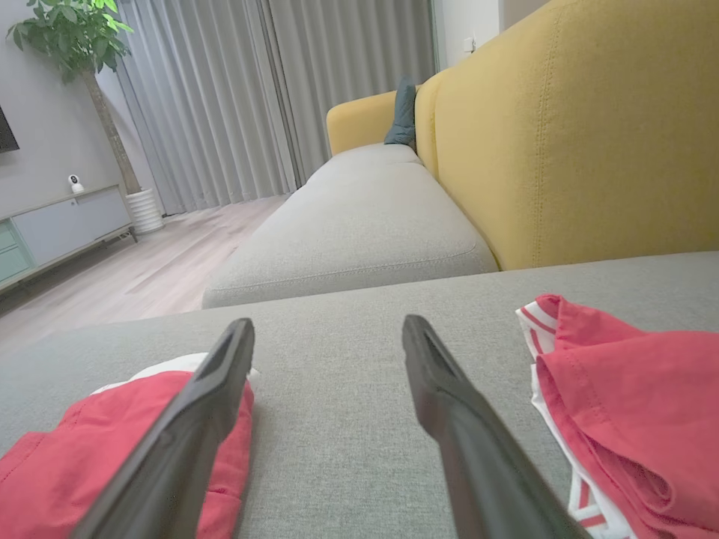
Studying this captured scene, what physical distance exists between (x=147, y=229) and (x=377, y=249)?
3.35 m

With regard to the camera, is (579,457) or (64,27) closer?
(579,457)

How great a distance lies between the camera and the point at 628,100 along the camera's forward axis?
47.7 cm

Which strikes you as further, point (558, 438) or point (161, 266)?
point (161, 266)

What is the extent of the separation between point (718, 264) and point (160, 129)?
4.42 metres

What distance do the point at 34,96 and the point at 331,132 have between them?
7.442ft

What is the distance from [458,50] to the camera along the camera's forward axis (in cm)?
248.4

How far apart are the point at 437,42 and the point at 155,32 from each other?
261.5 cm

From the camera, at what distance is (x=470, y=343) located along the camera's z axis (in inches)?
12.08

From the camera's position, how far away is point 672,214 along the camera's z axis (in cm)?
52.3

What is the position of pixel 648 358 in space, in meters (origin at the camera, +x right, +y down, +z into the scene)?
(0.157, 0.049, 0.208)

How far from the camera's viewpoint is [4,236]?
1.91m

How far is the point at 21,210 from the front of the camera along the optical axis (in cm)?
204.5

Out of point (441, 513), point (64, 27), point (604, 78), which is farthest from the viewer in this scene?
point (64, 27)

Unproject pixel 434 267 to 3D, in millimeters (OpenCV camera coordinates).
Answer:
(123, -2, 635)

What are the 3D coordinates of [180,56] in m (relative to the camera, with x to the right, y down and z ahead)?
(-1.730, -2.060, 3.531)

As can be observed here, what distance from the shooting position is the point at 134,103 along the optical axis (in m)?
3.68

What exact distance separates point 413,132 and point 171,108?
8.971 feet

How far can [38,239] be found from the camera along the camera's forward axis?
6.989ft

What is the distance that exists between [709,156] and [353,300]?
480 mm

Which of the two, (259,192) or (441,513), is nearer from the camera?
(441,513)

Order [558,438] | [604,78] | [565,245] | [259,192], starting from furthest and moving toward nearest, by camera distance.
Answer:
1. [259,192]
2. [565,245]
3. [604,78]
4. [558,438]

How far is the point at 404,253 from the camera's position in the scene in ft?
2.15
